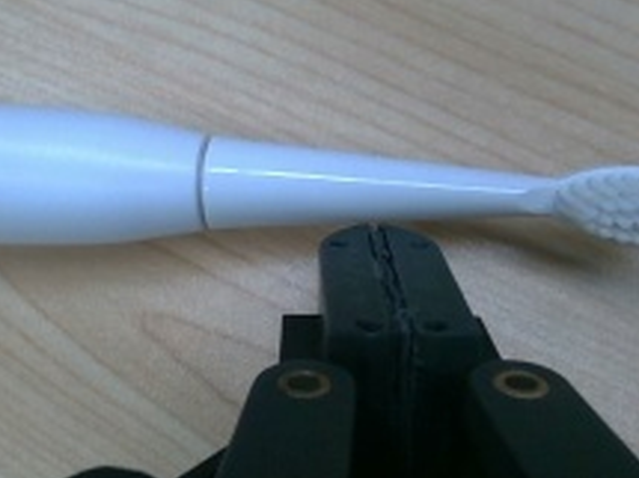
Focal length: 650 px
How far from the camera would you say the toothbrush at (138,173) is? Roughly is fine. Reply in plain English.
The distance from the camera to the toothbrush at (138,173) is 11 centimetres.
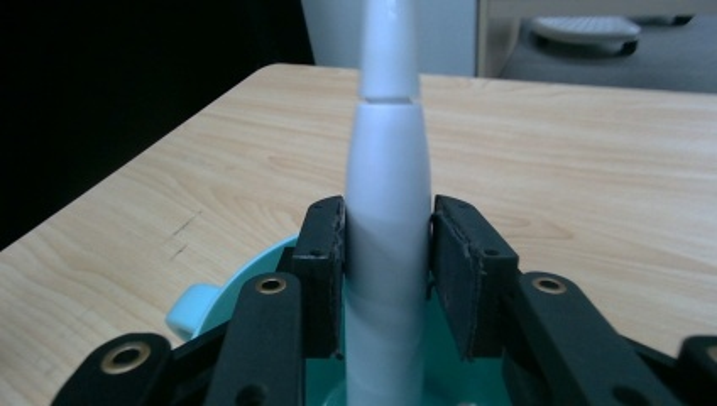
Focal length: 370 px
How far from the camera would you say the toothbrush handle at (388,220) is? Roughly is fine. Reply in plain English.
The distance from the camera to the toothbrush handle at (388,220) is 9 centimetres.
